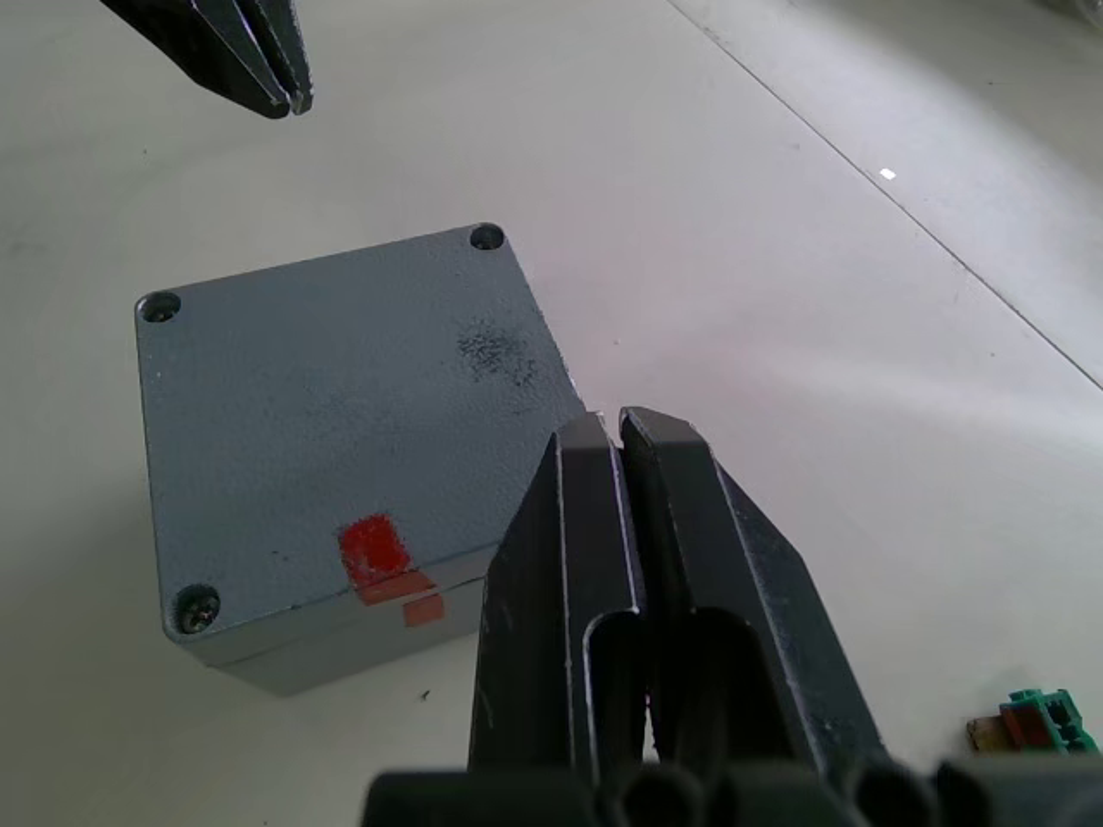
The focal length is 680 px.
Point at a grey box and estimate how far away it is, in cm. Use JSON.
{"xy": [354, 409], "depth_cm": 12.4}
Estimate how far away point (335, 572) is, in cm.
10.7
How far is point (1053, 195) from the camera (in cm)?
25.3
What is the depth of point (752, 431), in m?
0.187
